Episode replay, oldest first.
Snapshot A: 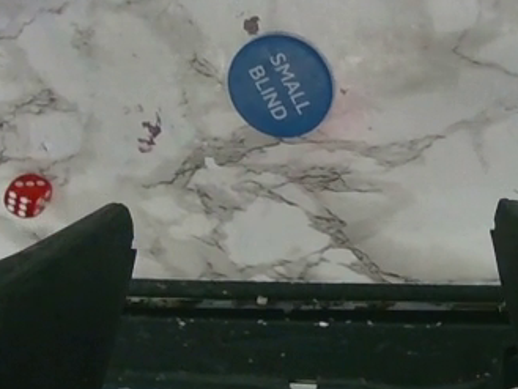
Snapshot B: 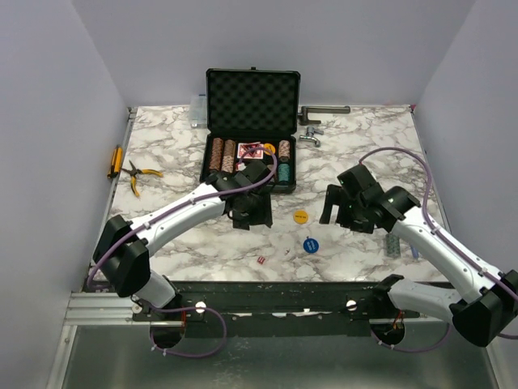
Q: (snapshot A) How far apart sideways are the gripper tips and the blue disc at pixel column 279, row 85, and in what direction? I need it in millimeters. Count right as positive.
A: -20
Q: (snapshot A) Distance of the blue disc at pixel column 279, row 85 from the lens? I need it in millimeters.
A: 280
